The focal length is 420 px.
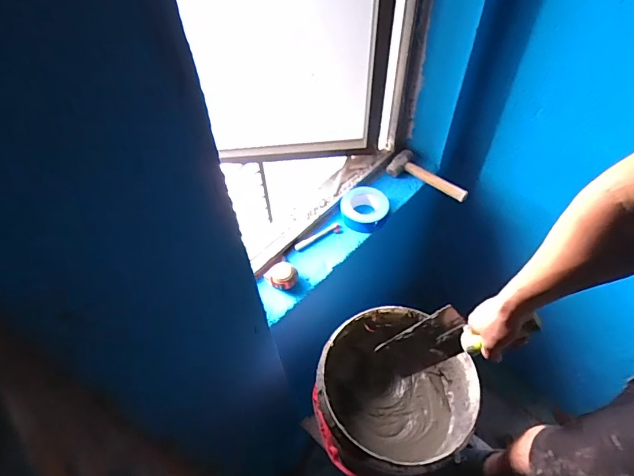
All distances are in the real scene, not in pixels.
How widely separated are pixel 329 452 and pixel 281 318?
0.314 metres

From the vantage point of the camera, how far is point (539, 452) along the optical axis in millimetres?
676

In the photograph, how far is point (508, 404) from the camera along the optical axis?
5.616 ft

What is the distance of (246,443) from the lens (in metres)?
1.166

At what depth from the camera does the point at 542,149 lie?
1.163 m

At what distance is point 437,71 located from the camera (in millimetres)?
1156

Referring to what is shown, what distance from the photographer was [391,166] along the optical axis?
128.3 cm

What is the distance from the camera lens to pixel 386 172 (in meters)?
1.283

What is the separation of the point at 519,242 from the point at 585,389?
56.6cm

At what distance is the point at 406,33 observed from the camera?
110.7 cm

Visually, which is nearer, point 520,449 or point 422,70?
point 520,449

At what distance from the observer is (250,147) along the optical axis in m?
1.292

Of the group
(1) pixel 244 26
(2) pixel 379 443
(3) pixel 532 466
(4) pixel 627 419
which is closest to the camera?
(4) pixel 627 419

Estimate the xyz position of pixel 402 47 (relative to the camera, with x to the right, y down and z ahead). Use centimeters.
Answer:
(23.1, -51.7, 113.6)

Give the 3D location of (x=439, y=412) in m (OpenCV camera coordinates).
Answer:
(0.268, 0.381, 0.915)

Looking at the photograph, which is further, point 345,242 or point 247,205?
point 247,205

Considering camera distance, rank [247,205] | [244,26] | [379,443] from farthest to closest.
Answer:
[247,205] > [244,26] > [379,443]

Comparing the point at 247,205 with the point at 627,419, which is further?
the point at 247,205

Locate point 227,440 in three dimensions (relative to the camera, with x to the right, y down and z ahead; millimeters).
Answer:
(-225, 508, 1048)

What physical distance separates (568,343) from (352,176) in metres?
0.865

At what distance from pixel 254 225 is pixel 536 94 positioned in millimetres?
1460

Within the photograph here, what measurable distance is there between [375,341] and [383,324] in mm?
92

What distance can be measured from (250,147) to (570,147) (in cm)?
91.5
